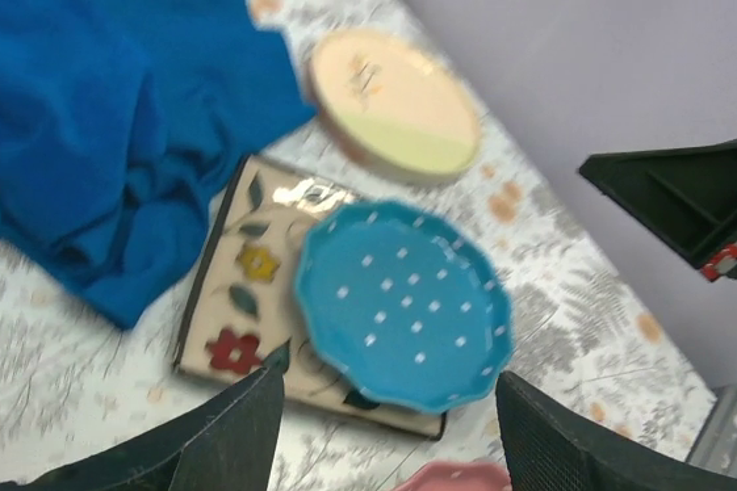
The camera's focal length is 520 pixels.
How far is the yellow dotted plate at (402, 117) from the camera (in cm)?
56.7
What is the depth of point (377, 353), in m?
0.403
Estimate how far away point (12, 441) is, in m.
0.291
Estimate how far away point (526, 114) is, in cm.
68.7
